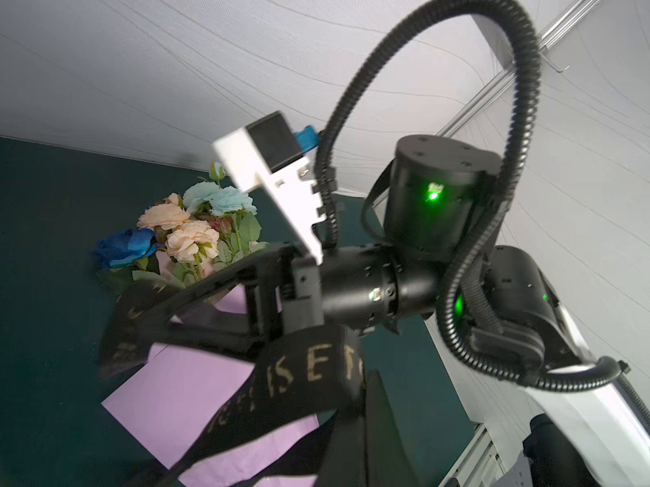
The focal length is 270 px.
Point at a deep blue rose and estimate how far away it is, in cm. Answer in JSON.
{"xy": [128, 246], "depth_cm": 37.6}
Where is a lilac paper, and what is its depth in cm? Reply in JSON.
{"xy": [169, 399], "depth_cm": 35.6}
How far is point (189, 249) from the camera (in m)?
0.431
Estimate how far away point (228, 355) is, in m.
0.156
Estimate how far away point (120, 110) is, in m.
0.423
